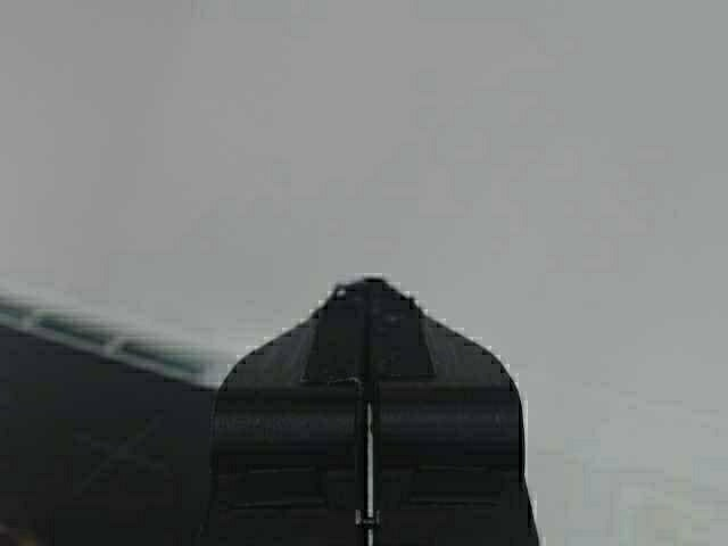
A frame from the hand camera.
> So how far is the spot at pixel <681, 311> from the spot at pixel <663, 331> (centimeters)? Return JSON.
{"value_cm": 2.4}
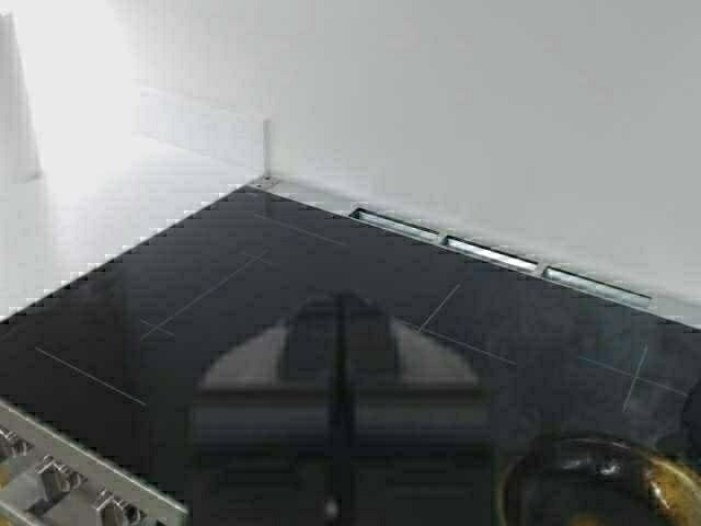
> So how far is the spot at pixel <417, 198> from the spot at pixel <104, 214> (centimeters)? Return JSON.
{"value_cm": 38.5}
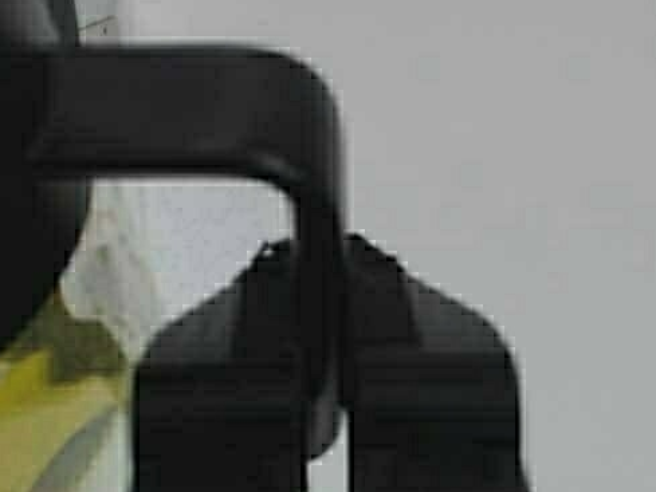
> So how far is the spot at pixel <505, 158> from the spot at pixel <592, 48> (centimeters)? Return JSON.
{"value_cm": 6.5}
